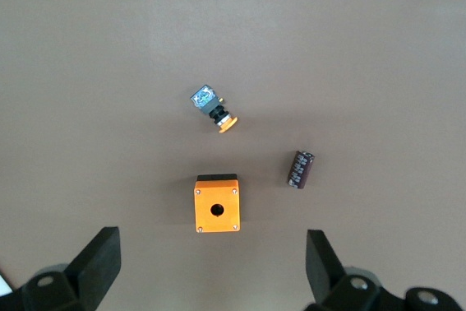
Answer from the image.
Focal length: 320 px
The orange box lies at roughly 52.5 centimetres from the camera.
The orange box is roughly 7.1 centimetres across.
